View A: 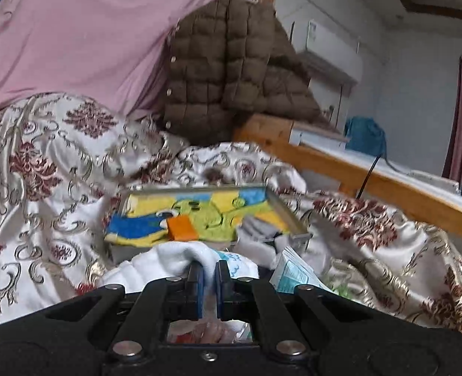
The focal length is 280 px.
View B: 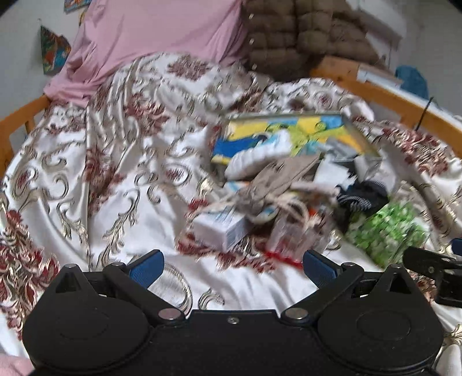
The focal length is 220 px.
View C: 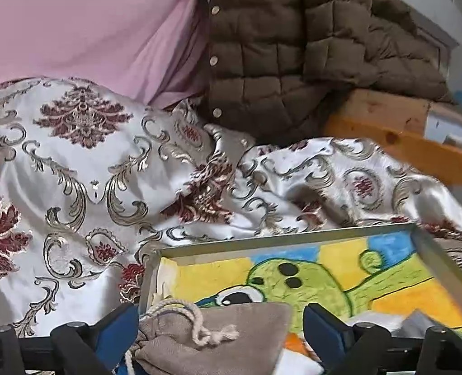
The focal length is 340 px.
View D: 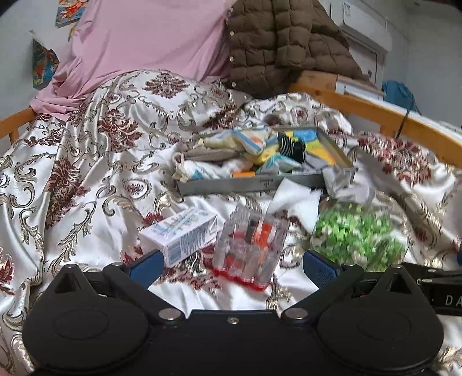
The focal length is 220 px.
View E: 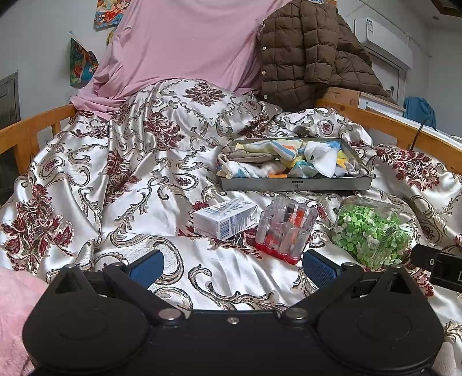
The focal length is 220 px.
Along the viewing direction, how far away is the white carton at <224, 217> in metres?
0.331 m
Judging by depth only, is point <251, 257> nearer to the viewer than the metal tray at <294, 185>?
yes
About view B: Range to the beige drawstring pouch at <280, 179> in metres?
0.293 m
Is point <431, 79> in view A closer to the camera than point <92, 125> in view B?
no
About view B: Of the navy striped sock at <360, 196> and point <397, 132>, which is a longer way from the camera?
point <397, 132>
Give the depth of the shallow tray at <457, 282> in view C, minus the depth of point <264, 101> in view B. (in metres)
-0.467 m
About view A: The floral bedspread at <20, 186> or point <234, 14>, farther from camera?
point <234, 14>
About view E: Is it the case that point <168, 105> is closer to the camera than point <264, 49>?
yes
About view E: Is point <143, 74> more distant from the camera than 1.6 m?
no
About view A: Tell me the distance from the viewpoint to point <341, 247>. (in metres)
0.511 m
